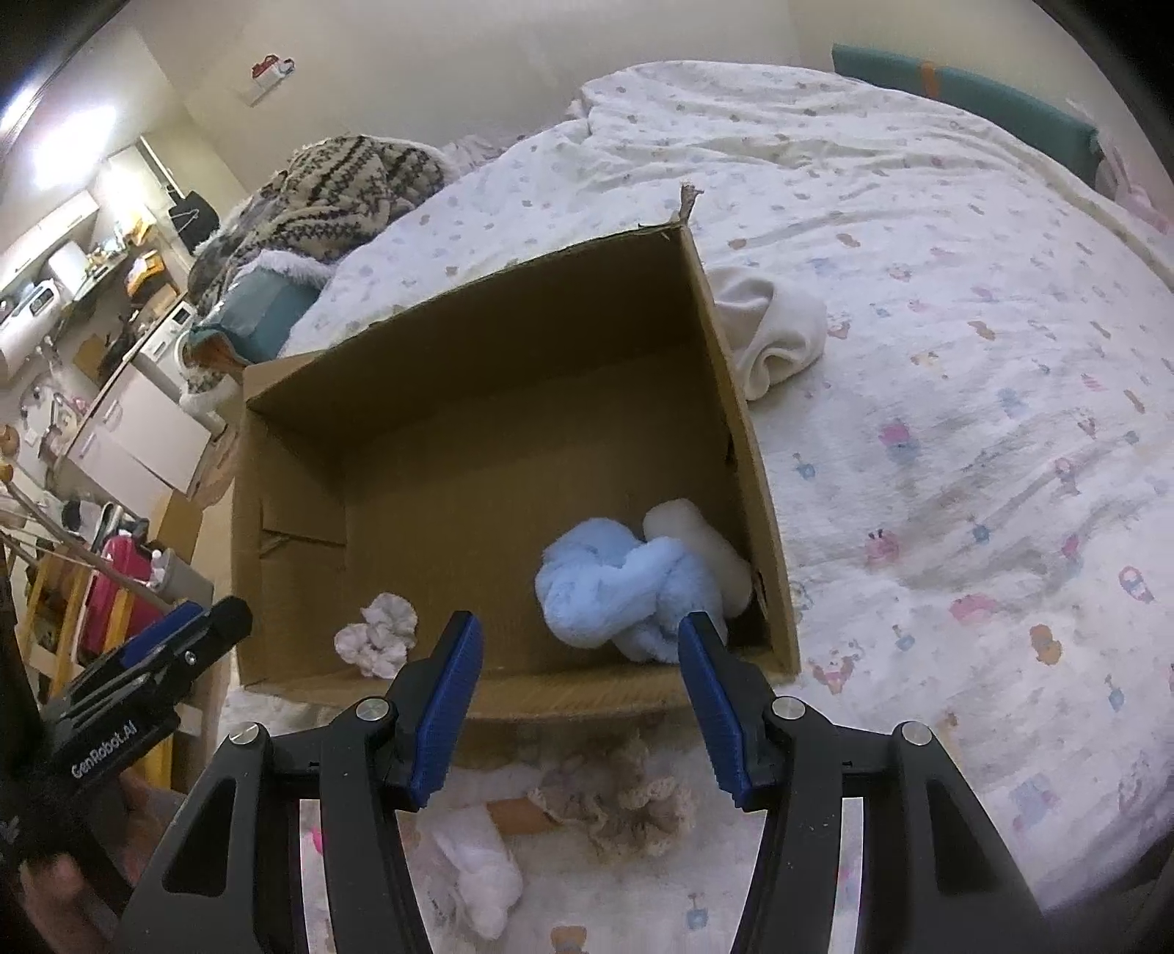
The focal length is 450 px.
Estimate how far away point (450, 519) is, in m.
0.284
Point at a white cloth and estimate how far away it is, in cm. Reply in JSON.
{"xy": [772, 326], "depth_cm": 24.1}
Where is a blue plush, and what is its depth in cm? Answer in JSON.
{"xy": [605, 584], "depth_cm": 17.9}
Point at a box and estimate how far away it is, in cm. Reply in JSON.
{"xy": [417, 459], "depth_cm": 30.2}
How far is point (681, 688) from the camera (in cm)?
14.7
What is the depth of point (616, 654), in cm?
22.8
